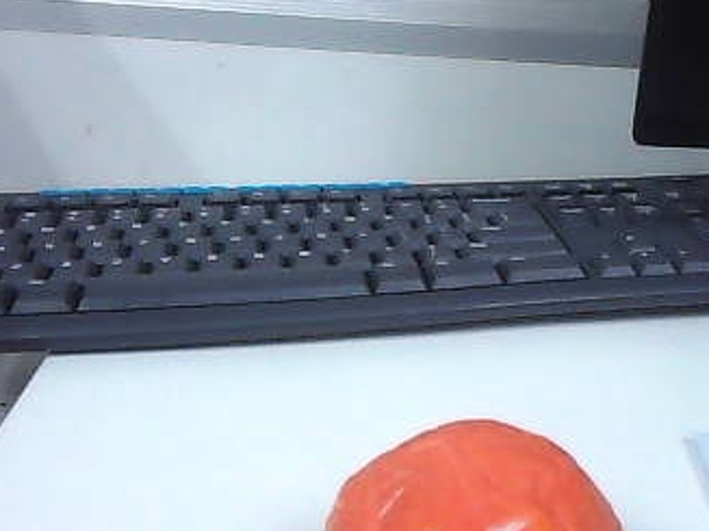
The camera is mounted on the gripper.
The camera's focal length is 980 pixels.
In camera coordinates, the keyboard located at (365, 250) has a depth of 45 cm.
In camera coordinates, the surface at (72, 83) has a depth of 59 cm.
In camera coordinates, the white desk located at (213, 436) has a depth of 36 cm.
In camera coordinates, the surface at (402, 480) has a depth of 24 cm.
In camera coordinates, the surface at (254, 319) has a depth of 41 cm.
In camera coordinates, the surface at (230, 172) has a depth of 61 cm.
